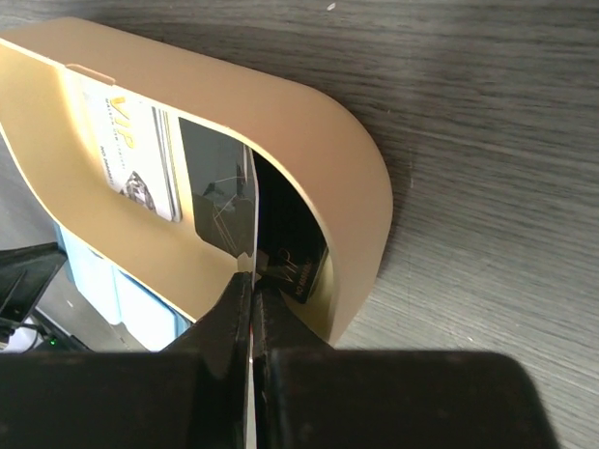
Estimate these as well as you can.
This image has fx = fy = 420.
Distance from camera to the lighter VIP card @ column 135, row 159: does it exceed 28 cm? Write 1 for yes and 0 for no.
0
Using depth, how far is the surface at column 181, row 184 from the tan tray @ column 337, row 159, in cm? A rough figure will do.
11 cm.
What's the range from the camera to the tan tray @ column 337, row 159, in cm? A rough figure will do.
11 cm.
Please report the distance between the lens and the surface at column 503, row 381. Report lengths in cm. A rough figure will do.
3 cm.
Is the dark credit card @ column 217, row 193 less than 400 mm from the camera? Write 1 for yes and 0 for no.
1
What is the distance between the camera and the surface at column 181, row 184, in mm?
195 mm.
